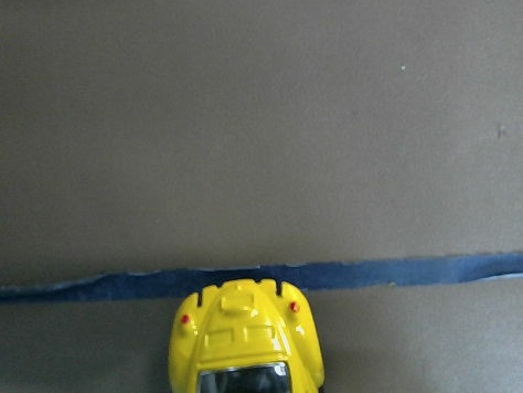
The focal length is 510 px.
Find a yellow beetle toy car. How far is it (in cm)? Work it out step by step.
Location: (246, 367)
Opposite edges: (169, 372), (322, 365)
Span in the image = √((322 - 169)² + (372 - 365)²) = 153 px
Real span ≈ 4.5 cm
Distance = focal length · real span / span in the image = 510 · 4.5 / 153 = 15.0 cm
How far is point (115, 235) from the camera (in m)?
0.164
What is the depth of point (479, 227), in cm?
16.7
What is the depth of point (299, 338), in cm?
14.9
